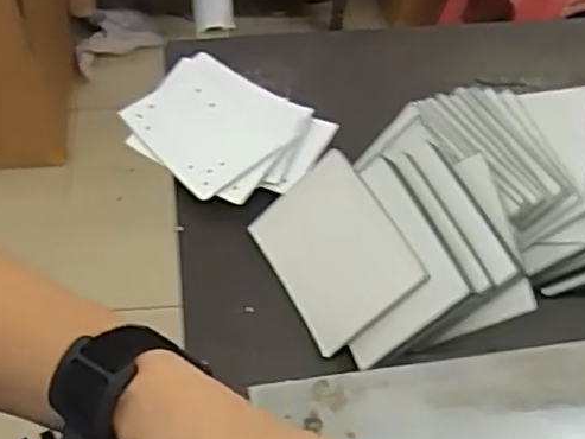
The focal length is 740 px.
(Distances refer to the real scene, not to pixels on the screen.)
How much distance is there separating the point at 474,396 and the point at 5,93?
1.346 m

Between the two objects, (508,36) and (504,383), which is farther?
(508,36)

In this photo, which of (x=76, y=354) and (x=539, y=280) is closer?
(x=76, y=354)

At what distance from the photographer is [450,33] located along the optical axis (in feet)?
2.115

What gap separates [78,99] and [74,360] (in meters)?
1.650

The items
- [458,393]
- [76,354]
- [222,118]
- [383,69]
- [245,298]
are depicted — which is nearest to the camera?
[76,354]

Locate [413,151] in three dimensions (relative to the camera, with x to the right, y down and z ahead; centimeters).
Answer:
(8.0, -4.5, 48.8)

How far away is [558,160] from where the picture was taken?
0.483 metres

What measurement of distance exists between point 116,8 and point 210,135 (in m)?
1.554

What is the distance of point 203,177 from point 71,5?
57.09 inches

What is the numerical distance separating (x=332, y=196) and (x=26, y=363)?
0.225 metres

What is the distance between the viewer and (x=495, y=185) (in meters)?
0.470

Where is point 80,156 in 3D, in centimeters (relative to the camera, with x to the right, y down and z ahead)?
(-53.0, -15.8, 182.4)

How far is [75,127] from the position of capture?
1821 mm

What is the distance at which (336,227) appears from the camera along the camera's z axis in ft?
1.551

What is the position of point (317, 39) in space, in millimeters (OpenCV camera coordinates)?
(21, -154, 632)

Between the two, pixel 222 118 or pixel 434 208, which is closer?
pixel 434 208

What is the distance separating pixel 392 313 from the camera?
0.440 metres

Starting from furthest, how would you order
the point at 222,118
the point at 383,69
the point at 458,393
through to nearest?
the point at 383,69 > the point at 222,118 > the point at 458,393

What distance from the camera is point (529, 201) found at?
0.466 m

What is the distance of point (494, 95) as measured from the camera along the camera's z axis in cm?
52.4

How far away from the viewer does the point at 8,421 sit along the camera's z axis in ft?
2.036
